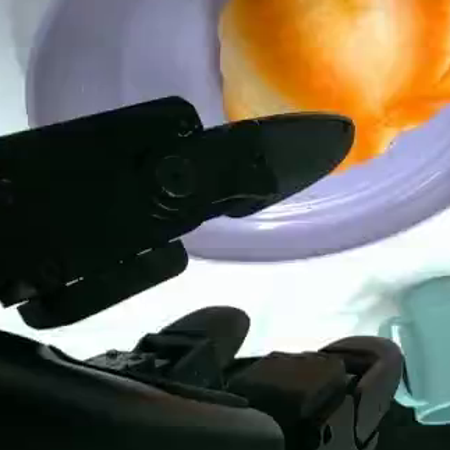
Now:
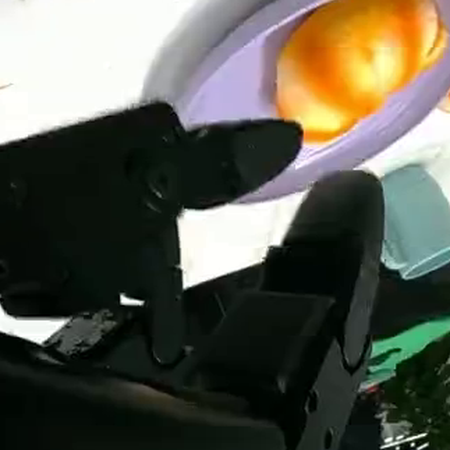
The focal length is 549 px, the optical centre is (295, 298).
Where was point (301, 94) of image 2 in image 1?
[239, 71]
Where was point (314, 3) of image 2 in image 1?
out of view
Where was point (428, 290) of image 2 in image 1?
out of view
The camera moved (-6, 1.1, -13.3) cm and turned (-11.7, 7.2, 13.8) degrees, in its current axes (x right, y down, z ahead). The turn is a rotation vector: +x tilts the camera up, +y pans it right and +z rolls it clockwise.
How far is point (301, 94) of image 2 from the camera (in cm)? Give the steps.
In image 1: (239, 71)
Lens distortion: small
With the camera's turn undone = (239, 71) rotated by (11.7, -7.2, -13.8) degrees = (82, -50)
Shift in x = 82 - 301 = -219 px
Pixels from centre = 82 - 295 = -213 px
Depth = (focal length * move right - pixels from centre * move ahead) / shift = (549 * (-6) - (-213) * (-13.3)) / (-219) = (-3294 - 2832.9) / (-219) = -6126.9 / (-219) = 28.0 cm
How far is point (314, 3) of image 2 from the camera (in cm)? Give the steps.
In image 1: out of view, so can't triangulate
Depth by eye: about 23.6 cm
